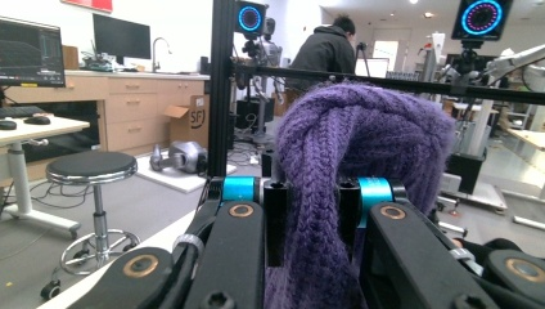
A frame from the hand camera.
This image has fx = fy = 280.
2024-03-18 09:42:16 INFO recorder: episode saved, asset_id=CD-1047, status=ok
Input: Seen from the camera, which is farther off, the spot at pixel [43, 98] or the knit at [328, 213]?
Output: The spot at pixel [43, 98]
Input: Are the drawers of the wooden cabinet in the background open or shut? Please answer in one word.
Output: Shut
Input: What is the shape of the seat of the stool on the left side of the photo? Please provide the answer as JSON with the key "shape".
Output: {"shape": "round"}
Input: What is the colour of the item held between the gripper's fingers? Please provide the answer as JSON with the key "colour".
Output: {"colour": "purple"}
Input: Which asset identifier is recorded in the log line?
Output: The asset identifier recorded in the log line is CD-1047.
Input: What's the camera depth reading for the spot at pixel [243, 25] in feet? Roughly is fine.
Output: 4 feet
